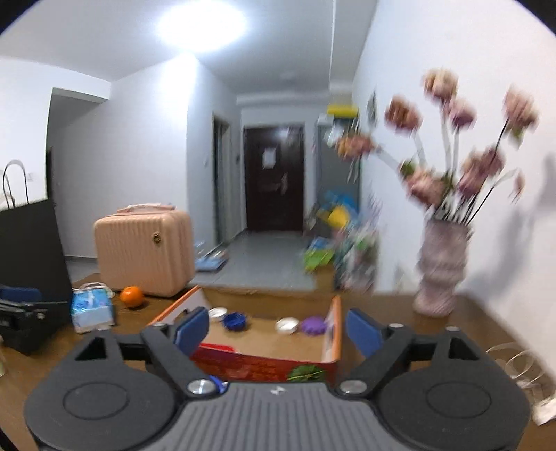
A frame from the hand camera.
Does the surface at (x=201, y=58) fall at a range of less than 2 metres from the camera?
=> no
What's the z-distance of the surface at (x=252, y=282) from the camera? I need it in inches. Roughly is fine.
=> 111 inches
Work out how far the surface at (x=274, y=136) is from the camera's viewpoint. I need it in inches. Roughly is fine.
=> 182 inches
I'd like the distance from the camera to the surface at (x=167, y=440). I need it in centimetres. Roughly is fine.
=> 4 centimetres
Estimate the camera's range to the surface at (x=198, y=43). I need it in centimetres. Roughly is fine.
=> 217 centimetres
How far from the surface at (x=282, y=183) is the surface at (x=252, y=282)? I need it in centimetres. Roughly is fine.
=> 262 centimetres
